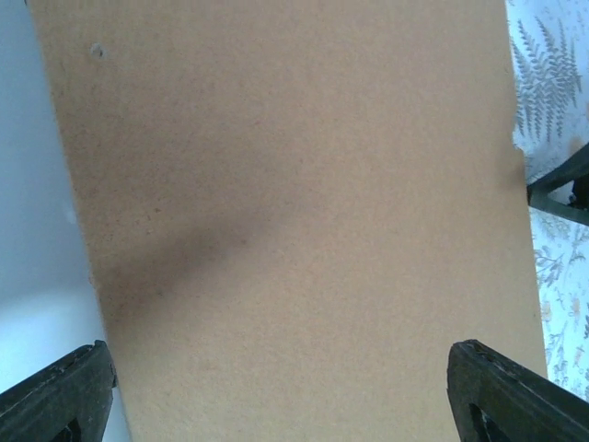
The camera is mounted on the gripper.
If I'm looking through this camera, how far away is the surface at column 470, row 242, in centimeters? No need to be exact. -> 26
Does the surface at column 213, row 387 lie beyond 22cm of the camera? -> no
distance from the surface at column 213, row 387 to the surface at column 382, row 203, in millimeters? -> 121
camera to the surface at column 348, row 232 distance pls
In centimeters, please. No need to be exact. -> 20
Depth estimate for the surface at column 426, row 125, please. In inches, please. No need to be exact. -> 9
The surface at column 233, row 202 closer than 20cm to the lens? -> yes
